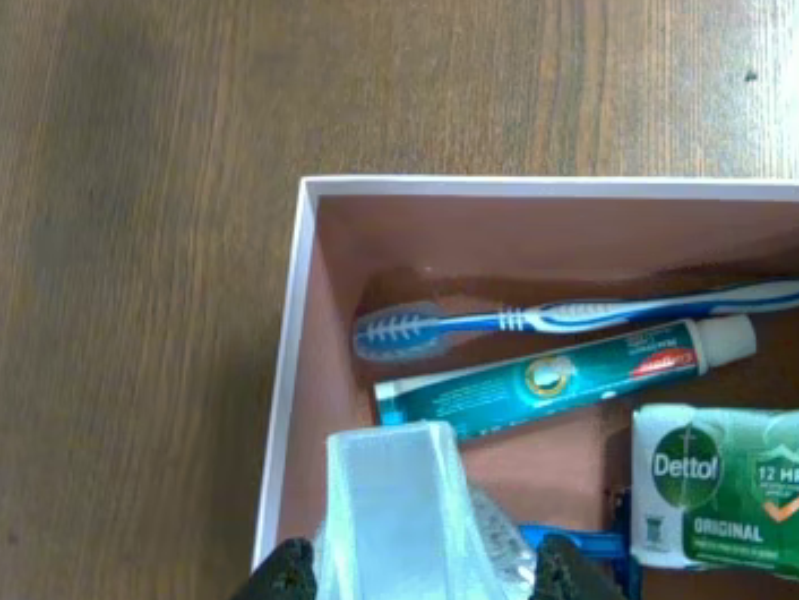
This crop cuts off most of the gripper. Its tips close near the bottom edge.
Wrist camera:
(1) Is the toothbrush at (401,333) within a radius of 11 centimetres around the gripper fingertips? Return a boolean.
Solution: false
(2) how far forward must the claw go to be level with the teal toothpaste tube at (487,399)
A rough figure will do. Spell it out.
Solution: eighteen centimetres
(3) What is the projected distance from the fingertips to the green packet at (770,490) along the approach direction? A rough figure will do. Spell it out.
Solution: eleven centimetres
